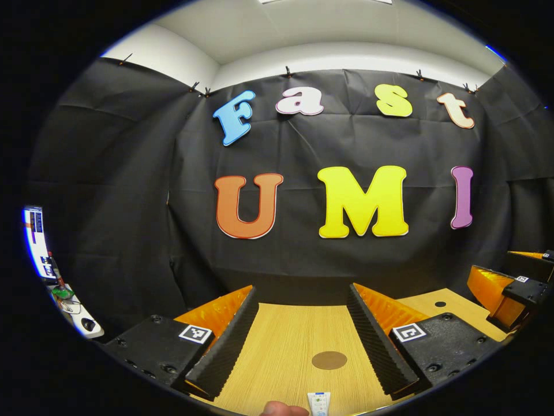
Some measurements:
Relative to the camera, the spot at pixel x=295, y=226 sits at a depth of 68 centimeters.
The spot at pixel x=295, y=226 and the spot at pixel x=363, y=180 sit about 32 centimeters from each other.
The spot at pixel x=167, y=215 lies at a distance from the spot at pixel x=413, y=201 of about 107 centimeters.
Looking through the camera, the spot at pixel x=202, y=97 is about 89 centimeters away.
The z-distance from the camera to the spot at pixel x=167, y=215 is 77 centimeters.
